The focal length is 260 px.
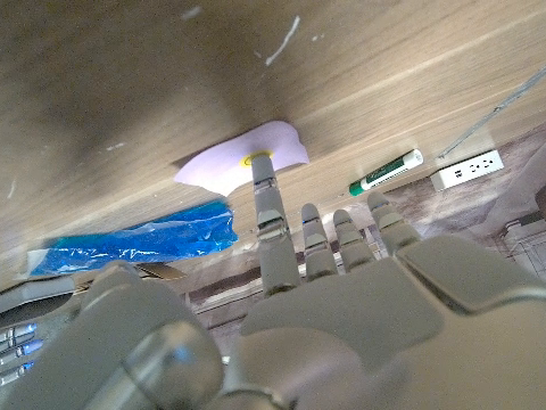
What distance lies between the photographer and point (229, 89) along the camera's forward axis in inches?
4.05

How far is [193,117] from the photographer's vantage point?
0.114 metres

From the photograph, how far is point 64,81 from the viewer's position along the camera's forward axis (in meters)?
0.080

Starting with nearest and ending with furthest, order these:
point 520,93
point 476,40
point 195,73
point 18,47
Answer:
point 18,47 → point 195,73 → point 476,40 → point 520,93

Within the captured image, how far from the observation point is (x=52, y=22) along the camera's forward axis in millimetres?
65

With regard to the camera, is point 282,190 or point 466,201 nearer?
point 282,190

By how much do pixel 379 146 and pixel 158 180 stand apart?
0.193m

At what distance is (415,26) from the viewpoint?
0.098 meters

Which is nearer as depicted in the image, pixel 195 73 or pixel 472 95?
pixel 195 73

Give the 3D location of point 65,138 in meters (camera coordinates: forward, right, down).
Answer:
(0.103, -0.076, -0.023)

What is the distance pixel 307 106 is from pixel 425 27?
5.8 centimetres

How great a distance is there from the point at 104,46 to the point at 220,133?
0.202 ft

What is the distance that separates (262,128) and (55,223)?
0.146 m

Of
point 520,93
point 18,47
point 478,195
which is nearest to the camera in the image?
point 18,47

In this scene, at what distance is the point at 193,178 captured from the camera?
0.547 ft

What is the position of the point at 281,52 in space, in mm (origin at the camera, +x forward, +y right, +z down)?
(92, 4, -50)

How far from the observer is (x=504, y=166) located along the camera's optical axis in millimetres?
596

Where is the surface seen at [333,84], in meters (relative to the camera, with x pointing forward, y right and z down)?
(0.120, 0.029, -0.052)

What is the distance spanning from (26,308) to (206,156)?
0.339 meters

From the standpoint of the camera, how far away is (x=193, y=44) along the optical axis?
80 mm

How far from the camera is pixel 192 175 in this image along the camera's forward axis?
16.4 centimetres

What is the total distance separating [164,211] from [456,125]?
0.301 meters
